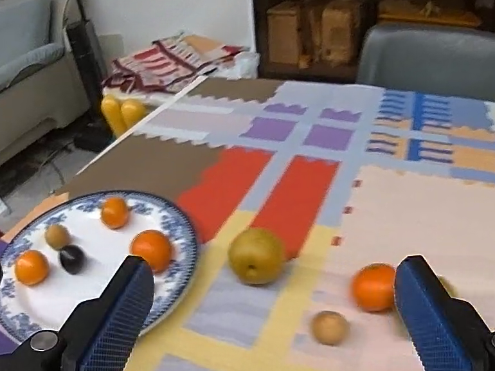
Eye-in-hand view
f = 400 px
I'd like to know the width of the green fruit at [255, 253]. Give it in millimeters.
47 mm

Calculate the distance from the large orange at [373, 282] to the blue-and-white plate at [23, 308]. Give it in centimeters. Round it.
About 31 cm apart.

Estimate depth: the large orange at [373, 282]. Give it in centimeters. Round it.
29 cm or so.

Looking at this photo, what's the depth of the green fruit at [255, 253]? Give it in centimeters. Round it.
About 31 cm.

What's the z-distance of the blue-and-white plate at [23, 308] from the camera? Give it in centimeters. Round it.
Estimated at 29 cm.

